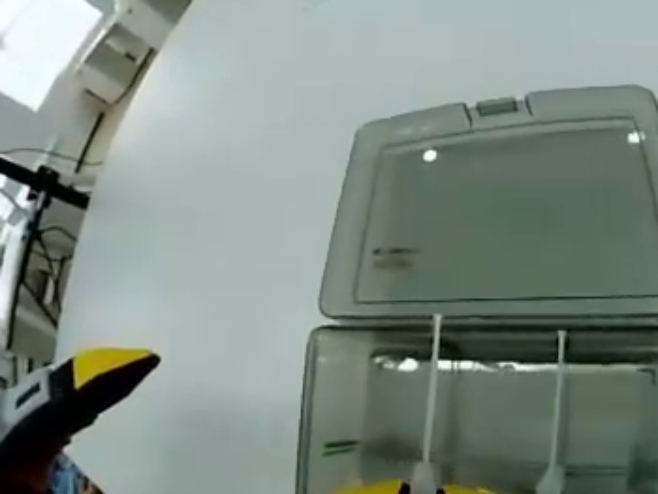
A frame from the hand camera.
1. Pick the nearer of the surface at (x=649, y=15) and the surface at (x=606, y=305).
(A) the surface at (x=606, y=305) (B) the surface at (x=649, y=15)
A
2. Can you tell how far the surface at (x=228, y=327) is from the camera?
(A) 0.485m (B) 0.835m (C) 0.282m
C
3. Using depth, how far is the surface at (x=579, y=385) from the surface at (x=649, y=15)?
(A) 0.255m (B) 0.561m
A
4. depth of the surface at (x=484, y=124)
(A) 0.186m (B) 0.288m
A
